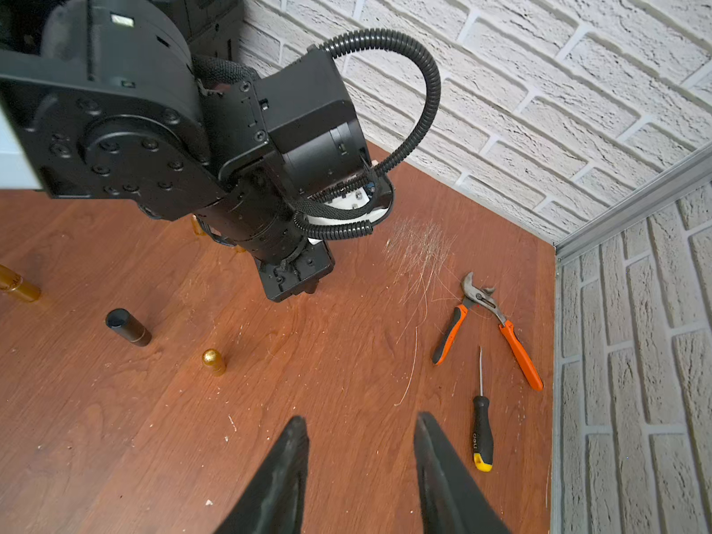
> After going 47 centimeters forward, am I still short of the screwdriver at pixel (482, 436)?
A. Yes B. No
B
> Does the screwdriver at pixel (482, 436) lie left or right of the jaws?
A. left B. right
B
